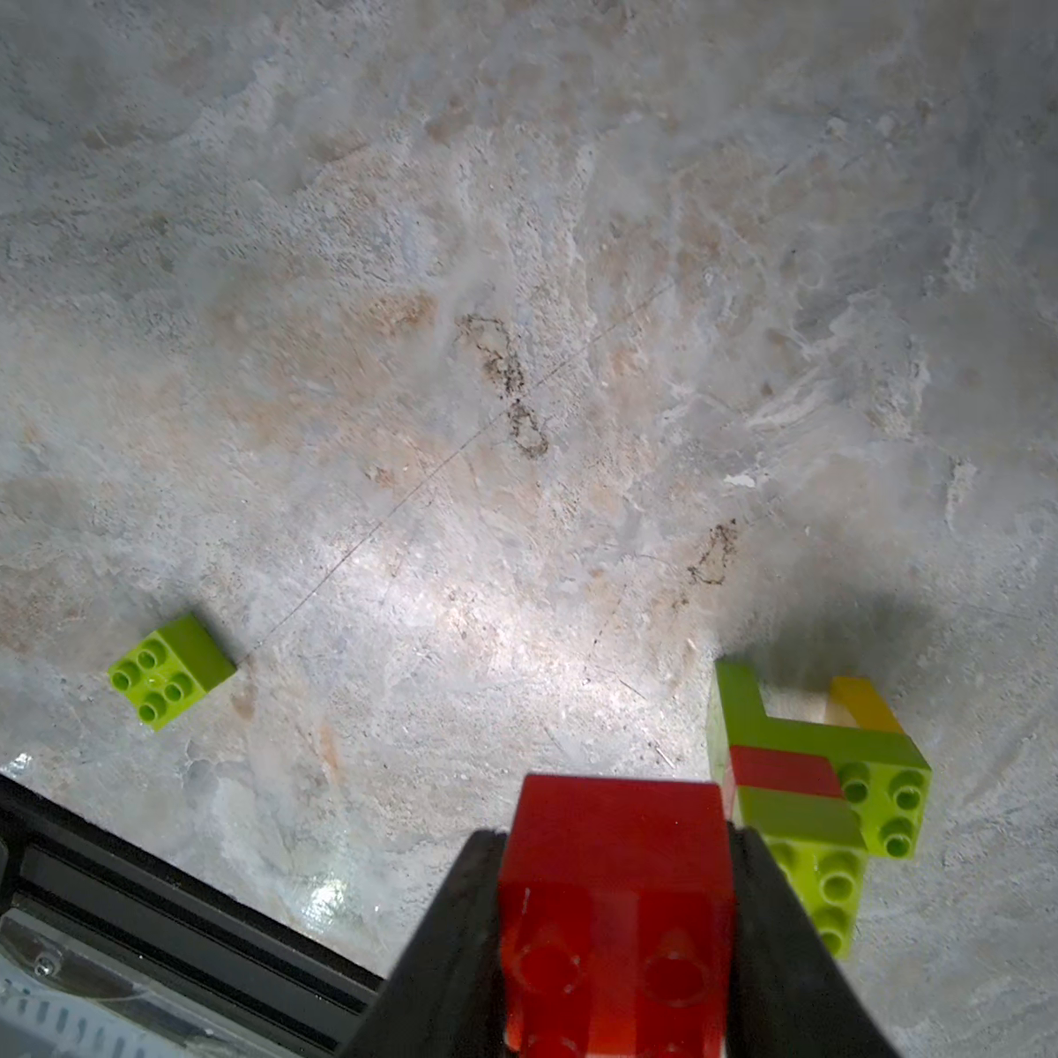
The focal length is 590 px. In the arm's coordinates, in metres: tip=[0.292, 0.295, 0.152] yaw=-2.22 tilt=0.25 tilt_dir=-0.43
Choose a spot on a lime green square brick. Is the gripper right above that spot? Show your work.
Lime green square brick: at (167, 674)
Where the gripper would land: (608, 861)
Offset right in the picture ≈ -0.191 m
Offset up in the picture ≈ -0.042 m, after correcting for the viewing angle (in raw pixels, the point is above the landing spot)
Picture right, in the arm's axes = (cos(yaw), sin(yaw)) = (cos(-2.22), sin(-2.22)) = (-0.605, -0.797)
Picture up, in the arm's axes = (-sin(yaw), cos(yaw)) = (0.797, -0.605)
Move = offset right * picture right + offset up * picture up = -0.191 * (-0.605, -0.797) + (-0.042) * (0.797, -0.605) = (0.082, 0.178) m
Goal = tip + move = (0.292, 0.295) + (0.082, 0.178) = (0.374, 0.473) m
Distance to move = sqrt(0.082^2 + 0.178^2) = 0.196 m
Lined up (within 0.02 m)? 0.196 >= 0.02, so no
